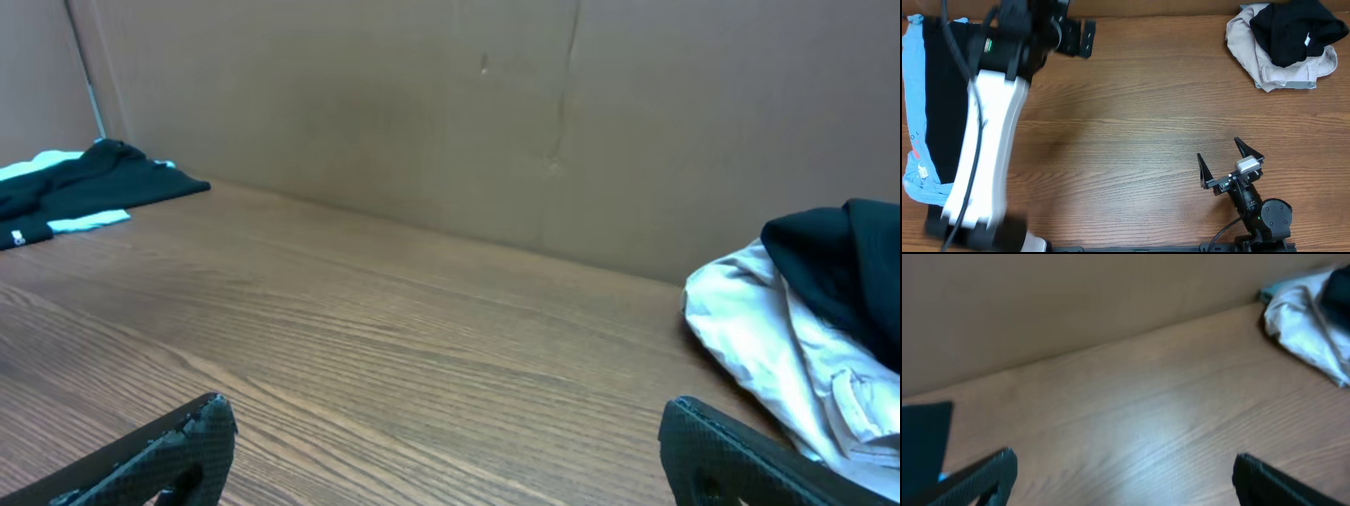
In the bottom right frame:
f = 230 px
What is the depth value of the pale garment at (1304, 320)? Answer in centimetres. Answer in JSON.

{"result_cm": 51.1}

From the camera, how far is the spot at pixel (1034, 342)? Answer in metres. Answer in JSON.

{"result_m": 0.474}

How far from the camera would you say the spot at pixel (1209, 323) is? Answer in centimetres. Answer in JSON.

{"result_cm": 59.4}

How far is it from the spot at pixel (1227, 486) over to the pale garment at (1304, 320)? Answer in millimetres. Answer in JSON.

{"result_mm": 409}

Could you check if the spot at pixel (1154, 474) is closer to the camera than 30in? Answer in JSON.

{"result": true}

